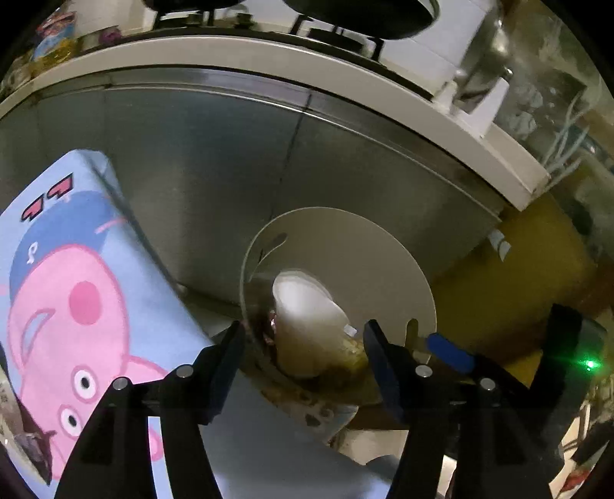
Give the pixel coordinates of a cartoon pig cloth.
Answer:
[77, 291]

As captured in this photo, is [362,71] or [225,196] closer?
[362,71]

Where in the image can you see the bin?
[345, 237]

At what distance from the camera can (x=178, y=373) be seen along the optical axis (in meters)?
0.07

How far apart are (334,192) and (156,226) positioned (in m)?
0.40

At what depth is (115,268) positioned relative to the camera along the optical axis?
4.78 inches

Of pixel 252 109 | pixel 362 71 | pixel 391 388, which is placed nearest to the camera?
pixel 391 388

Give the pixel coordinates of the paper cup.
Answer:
[307, 306]

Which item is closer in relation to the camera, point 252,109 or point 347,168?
point 252,109

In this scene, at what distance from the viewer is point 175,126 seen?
27.6cm

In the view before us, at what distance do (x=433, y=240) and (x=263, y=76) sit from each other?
14.23 inches

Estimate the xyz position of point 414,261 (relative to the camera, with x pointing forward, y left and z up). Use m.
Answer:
(0.261, -0.133, 0.002)

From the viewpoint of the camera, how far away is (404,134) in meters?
0.24

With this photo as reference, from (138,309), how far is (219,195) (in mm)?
295

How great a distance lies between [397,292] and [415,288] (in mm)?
25

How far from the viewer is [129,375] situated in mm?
96

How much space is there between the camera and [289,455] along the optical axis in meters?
0.10

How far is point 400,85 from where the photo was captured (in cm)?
21.7

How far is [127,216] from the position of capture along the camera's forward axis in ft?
0.50

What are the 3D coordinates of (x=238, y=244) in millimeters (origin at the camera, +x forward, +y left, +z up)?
(452, 128, 38)
